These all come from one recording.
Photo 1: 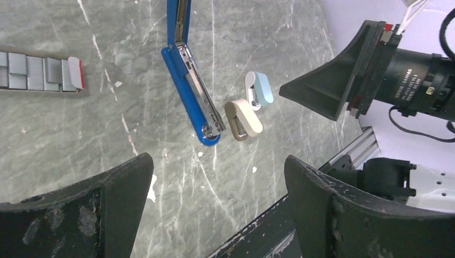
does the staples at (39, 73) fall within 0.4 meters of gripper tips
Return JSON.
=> {"answer": true}
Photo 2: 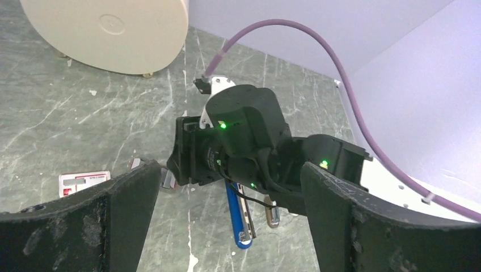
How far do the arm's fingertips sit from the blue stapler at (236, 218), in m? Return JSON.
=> {"answer_m": 0.36}
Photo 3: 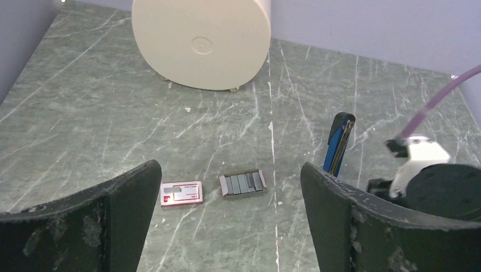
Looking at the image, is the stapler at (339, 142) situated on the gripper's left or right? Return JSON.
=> {"answer": "right"}
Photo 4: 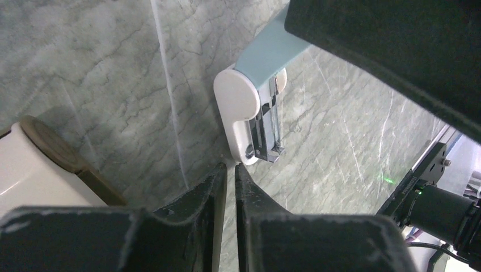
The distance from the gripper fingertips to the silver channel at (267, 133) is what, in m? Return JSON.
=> {"answer_m": 0.03}
